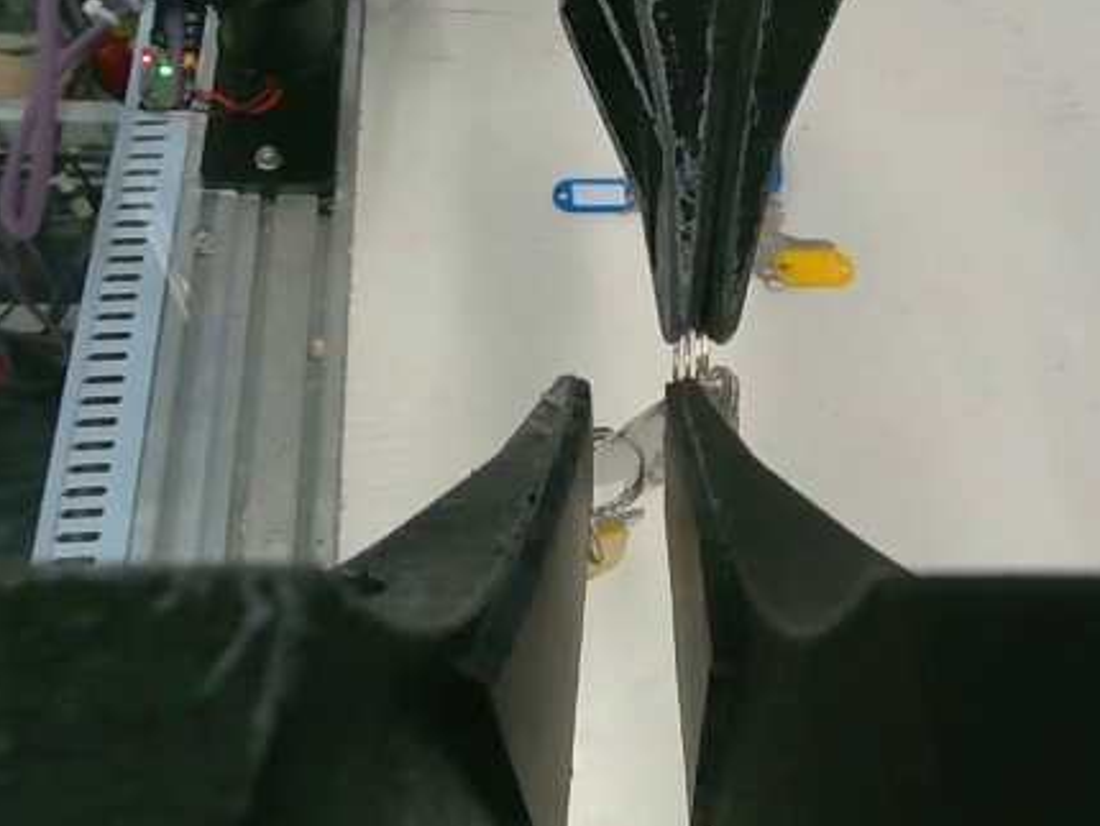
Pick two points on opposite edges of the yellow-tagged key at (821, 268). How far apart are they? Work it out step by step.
Actual span ≈ 4.5 cm
Edges: (776, 268), (853, 268)
Span in the image = 853 − 776 = 77 px
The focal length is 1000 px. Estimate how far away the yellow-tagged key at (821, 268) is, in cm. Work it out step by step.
Distance = focal length × actual span ÷ span in the image = 1000 × 4.5 ÷ 77 = 58.4 cm
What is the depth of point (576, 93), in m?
0.607
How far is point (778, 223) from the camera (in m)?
0.583
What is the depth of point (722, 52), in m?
0.158
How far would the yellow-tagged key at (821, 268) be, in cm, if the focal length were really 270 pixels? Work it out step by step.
Distance = focal length × actual span ÷ span in the image = 270 × 4.5 ÷ 77 = 15.8 cm
